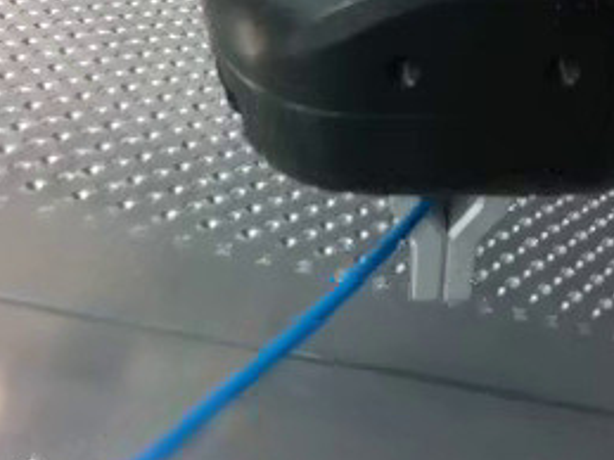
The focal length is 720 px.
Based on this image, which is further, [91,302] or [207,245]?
[207,245]

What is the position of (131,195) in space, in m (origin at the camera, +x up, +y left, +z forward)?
(0.017, 0.085, 0.365)

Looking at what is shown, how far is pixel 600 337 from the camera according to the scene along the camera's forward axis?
14.88 inches

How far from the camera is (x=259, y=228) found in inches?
14.62

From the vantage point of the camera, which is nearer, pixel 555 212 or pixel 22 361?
pixel 22 361

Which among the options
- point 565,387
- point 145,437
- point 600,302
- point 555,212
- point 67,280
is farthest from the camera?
point 555,212

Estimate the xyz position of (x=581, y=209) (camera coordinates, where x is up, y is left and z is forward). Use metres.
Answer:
(0.014, -0.185, 0.471)

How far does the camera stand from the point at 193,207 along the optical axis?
14.68 inches

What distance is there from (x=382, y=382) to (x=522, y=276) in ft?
0.42

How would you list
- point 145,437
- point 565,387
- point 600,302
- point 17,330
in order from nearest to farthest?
point 145,437, point 17,330, point 565,387, point 600,302

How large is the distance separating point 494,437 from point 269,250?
14.0cm

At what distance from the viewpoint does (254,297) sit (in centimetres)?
33.5

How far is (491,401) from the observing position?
325 millimetres

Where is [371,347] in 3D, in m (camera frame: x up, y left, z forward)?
(-0.054, -0.029, 0.331)

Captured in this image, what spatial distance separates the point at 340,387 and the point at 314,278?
64mm

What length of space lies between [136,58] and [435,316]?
0.24m

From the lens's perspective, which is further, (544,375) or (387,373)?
(544,375)

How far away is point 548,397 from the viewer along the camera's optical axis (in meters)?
0.34

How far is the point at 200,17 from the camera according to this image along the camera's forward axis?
0.52m

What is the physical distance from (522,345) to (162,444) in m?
0.19

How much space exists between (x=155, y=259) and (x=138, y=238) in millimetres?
15

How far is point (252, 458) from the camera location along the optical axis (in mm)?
274

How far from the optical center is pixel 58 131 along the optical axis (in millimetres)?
386
